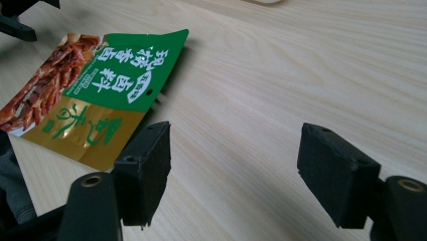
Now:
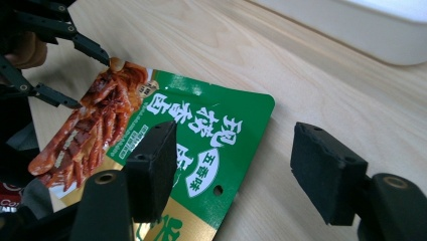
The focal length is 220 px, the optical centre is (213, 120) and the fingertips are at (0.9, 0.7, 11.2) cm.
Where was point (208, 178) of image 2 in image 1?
[143, 88]
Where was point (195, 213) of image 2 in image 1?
[132, 110]
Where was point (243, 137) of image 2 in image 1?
[168, 58]
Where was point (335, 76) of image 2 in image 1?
[234, 18]
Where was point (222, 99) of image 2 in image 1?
[155, 42]
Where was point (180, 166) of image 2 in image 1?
[123, 89]
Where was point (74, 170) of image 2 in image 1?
[33, 114]
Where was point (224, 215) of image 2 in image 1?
[151, 104]
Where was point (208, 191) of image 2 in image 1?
[143, 95]
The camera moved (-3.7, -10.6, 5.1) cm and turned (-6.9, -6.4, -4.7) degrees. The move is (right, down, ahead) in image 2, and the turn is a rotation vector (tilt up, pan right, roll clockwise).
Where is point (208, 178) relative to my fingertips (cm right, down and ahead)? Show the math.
Match in image 1: (143, 88)
Lens distortion: small
Without the rotation = (143, 88) rotated by (6.9, 6.4, 4.7) degrees = (172, 57)
Parallax in y = 57 - 178 = -121 px
Pixels from centre = 57 - 120 = -63 px
Depth = (focal length * move down - pixels from centre * move ahead) / parallax = (220 * (-10.6) - (-63) * 5.1) / (-121) = (-2332 - (-321.3)) / (-121) = -2010.7 / (-121) = 16.6 cm
Right of the camera = (x - centre x) * depth / focal length = (208 - 213) * 16.6 / 220 = -0.4 cm
Down from the camera = (y - centre y) * depth / focal length = (178 - 120) * 16.6 / 220 = 4.4 cm
From the fingertips = (right, down, depth) - fingertips = (-0.4, 4.4, 16.6) - (0.9, 0.7, 11.2) = (-1.3, 3.7, 5.4) cm
Between the fingers? no
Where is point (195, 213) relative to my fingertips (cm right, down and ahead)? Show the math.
Match in image 1: (132, 110)
Lens distortion: small
Without the rotation = (132, 110) rotated by (6.9, 6.4, 4.7) degrees = (160, 78)
Parallax in y = 78 - 213 = -135 px
Pixels from centre = 78 - 120 = -42 px
Depth = (focal length * move down - pixels from centre * move ahead) / parallax = (220 * (-10.6) - (-42) * 5.1) / (-135) = (-2332 - (-214.2)) / (-135) = -2117.8 / (-135) = 15.7 cm
Right of the camera = (x - centre x) * depth / focal length = (195 - 213) * 15.7 / 220 = -1.3 cm
Down from the camera = (y - centre y) * depth / focal length = (213 - 120) * 15.7 / 220 = 6.6 cm
From the fingertips = (right, down, depth) - fingertips = (-1.3, 6.6, 15.7) - (0.9, 0.7, 11.2) = (-2.2, 5.9, 4.5) cm
Between the fingers? no
